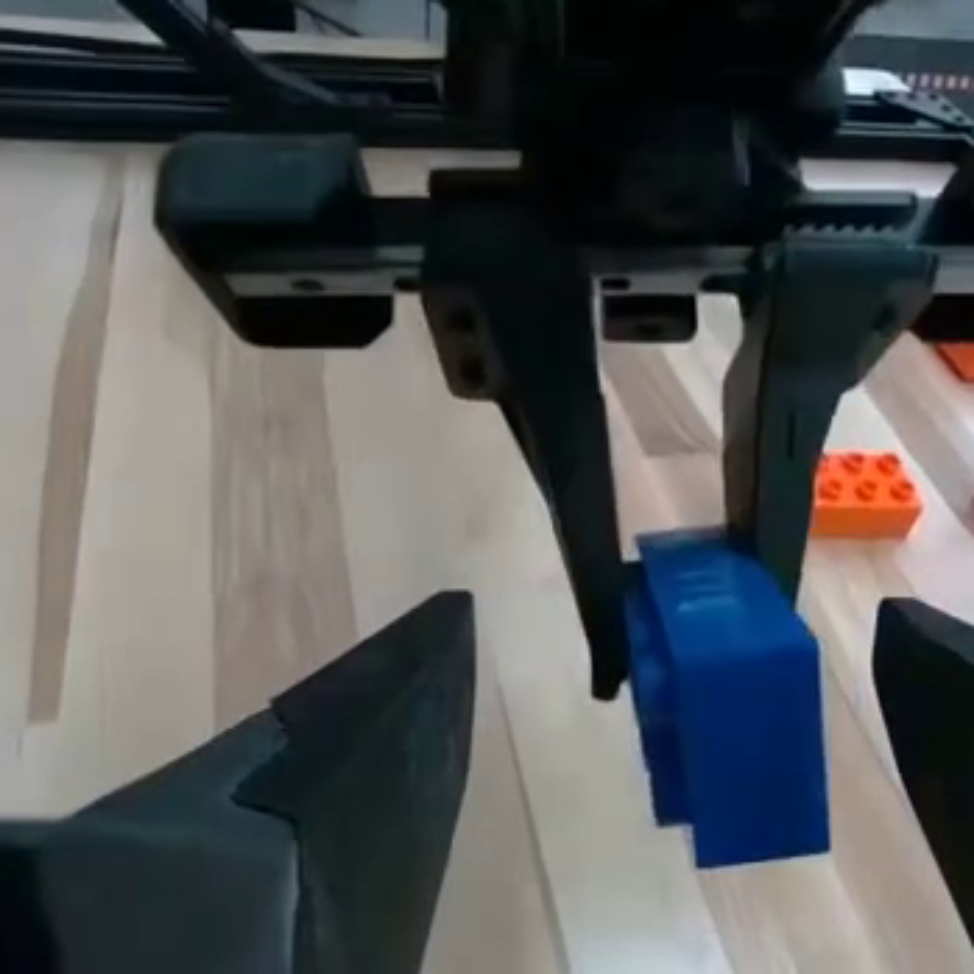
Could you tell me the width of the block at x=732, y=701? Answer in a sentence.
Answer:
Width-wise, the block at x=732, y=701 comes in at 2.5 cm.
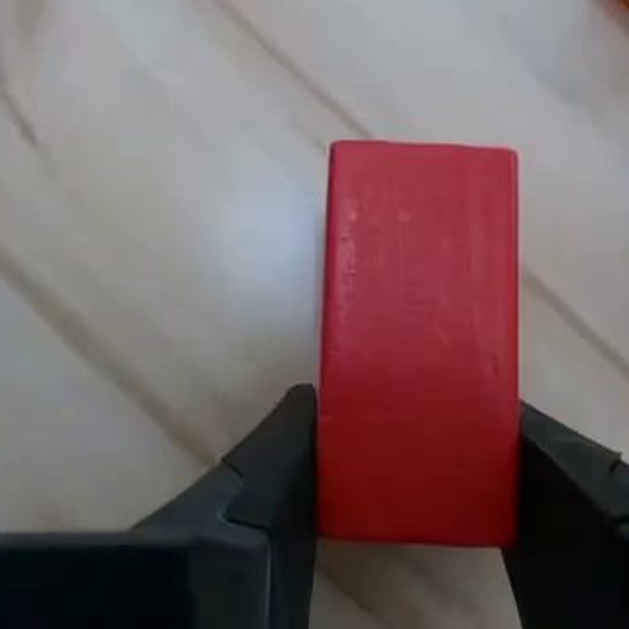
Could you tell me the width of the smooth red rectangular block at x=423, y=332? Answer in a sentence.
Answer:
Width-wise, the smooth red rectangular block at x=423, y=332 comes in at 2.9 cm.
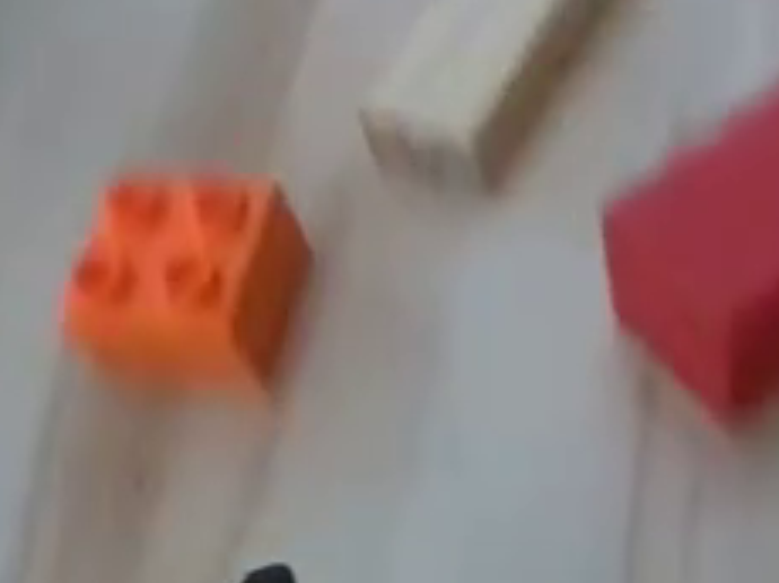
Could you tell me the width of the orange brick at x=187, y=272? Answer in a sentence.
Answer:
Width-wise, the orange brick at x=187, y=272 comes in at 3.9 cm.
